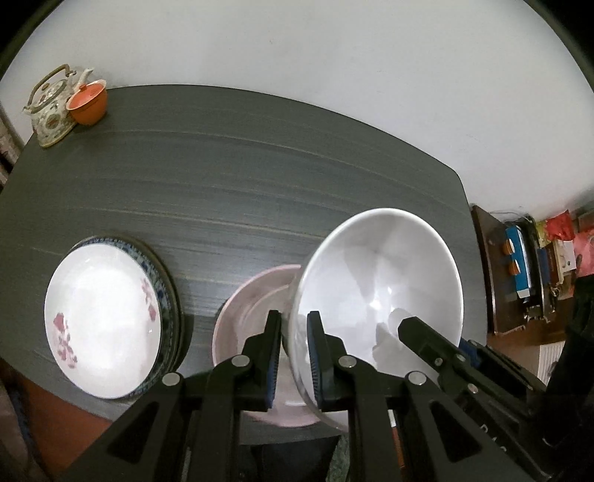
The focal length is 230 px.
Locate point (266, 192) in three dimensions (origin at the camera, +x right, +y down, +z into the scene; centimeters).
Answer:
(-3.7, -8.1, 29.0)

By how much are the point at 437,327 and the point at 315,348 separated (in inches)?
4.03

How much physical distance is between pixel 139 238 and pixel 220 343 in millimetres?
154

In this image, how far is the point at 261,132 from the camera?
0.322 metres

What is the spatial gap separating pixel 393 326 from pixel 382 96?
0.420 meters

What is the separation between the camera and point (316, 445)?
21.0 cm

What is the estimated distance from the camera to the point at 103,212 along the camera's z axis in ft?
0.693

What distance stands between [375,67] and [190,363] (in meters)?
0.515

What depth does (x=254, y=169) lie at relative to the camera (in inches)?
11.66

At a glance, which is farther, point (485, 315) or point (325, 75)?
point (485, 315)

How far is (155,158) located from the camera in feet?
0.833

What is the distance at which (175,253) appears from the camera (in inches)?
9.11

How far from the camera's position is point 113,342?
171 millimetres

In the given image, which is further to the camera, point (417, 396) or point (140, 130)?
point (140, 130)

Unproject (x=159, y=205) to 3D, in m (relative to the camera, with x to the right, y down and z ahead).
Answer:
(-0.163, -0.059, 0.240)

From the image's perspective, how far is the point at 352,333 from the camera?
0.151 metres

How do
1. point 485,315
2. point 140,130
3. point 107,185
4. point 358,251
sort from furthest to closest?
point 485,315 → point 140,130 → point 107,185 → point 358,251
